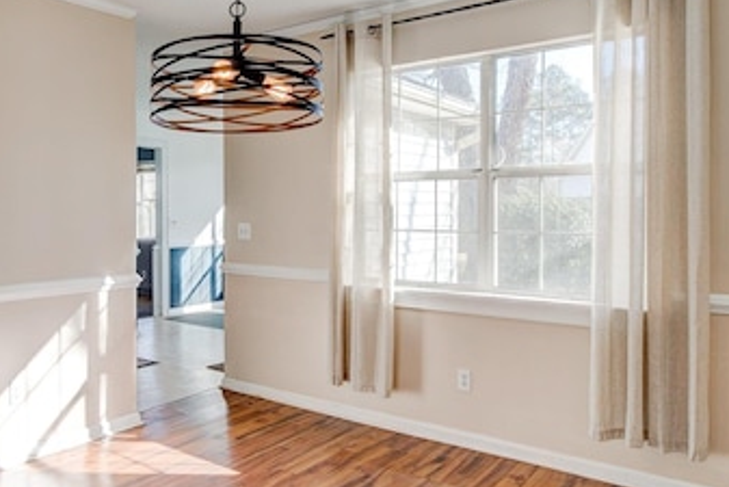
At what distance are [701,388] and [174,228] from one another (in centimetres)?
618

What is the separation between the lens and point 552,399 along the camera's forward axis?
3724 mm

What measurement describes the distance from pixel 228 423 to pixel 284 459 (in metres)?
0.67

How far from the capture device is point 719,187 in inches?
129

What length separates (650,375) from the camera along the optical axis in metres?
3.35

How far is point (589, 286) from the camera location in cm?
366

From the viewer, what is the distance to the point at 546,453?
3.74 m

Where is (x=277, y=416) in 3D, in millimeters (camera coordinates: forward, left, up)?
(4284, 592, -1140)

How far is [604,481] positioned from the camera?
3.58 m

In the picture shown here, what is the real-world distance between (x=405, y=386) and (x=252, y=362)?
1224mm

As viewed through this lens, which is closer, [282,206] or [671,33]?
[671,33]

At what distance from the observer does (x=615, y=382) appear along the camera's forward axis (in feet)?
11.3

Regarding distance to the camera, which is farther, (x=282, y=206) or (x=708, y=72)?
(x=282, y=206)

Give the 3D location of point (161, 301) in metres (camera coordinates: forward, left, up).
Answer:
(7.78, 2.55, -0.73)

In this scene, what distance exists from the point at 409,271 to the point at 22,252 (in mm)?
2306

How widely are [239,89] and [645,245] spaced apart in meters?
2.23

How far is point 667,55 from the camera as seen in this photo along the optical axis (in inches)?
128

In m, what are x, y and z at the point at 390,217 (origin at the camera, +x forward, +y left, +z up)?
(4.01, -0.13, 0.16)

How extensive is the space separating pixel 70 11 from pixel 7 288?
1.61 meters

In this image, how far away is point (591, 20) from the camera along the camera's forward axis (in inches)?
139
